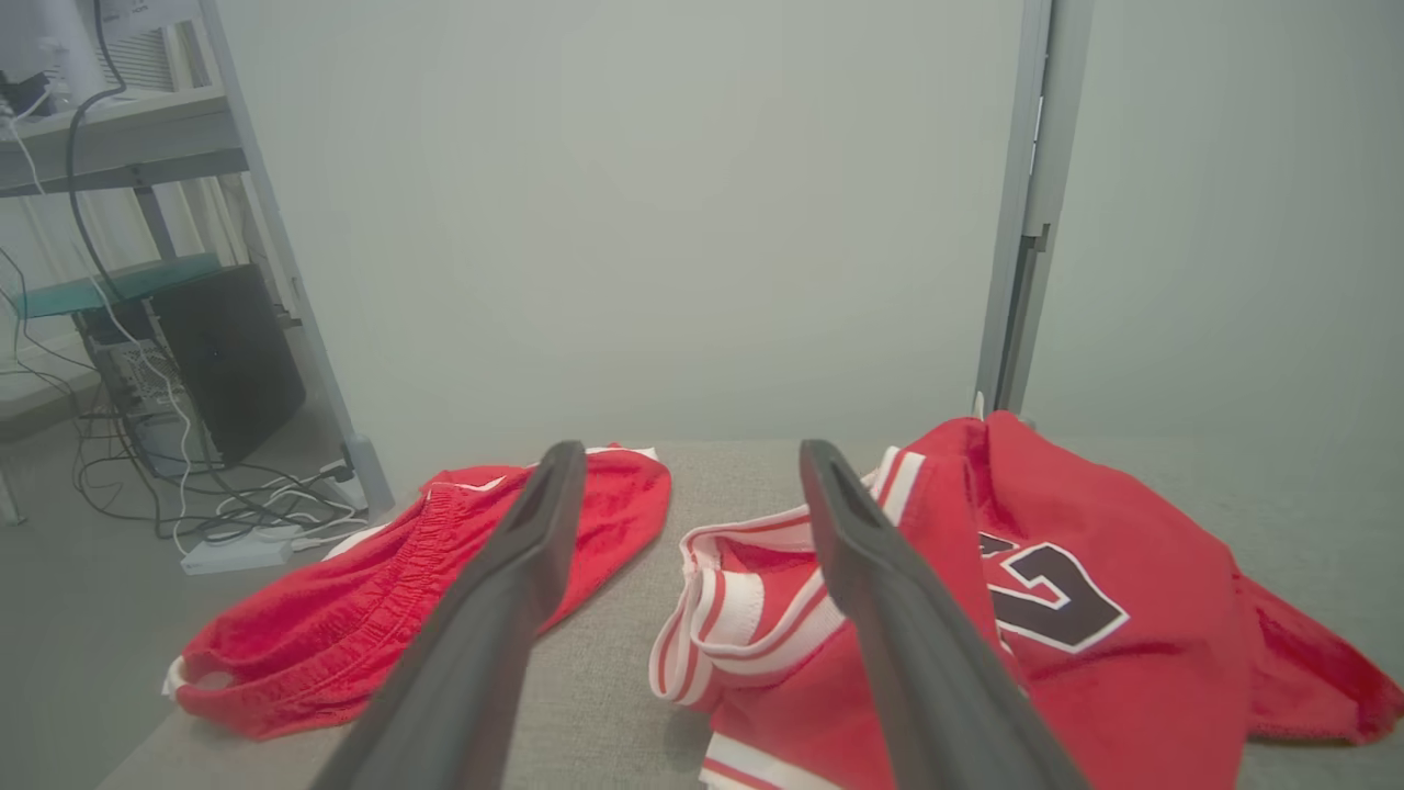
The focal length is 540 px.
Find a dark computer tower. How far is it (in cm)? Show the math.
Position in the image: (206, 330)
Edges: (165, 288), (228, 464)
Size in pixels = √((228 - 165)² + (464 - 288)²) = 187 px
Real size ≈ 42.2 cm
Distance = focal length · real size / size in pixels = 540 · 42.2 / 187 = 121.9 cm
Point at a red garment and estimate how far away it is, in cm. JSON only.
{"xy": [309, 643], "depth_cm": 26.0}
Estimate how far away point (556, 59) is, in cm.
62.0
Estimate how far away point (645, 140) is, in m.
0.650
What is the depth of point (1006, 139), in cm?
62.1
